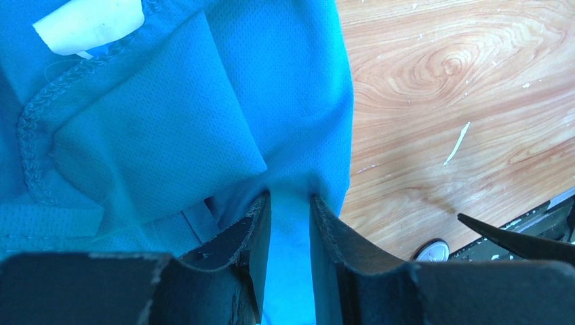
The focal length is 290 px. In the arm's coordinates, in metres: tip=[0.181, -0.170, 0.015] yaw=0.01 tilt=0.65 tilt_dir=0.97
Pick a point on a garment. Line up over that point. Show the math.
Garment: pixel (152, 131)
Going straight down, the gripper lands at: (289, 199)
Offset right in the picture ≈ -0.058 m
Offset up in the picture ≈ 0.042 m
Picture right, in the arm's axes = (cos(yaw), sin(yaw)) = (cos(0.01), sin(0.01)) = (1.000, 0.010)
Picture up, in the arm's axes = (-sin(yaw), cos(yaw)) = (-0.010, 1.000)
Move = offset right * picture right + offset up * picture up = -0.058 * (1.000, 0.010) + 0.042 * (-0.010, 1.000) = (-0.058, 0.041) m
New position = tip + move = (0.181, -0.170) + (-0.058, 0.041) = (0.123, -0.129) m
Length of the move = sqrt((-0.058)^2 + 0.041^2) = 0.071 m
Lined up before the move (within 0.02 m)? 0.071 >= 0.02, so no
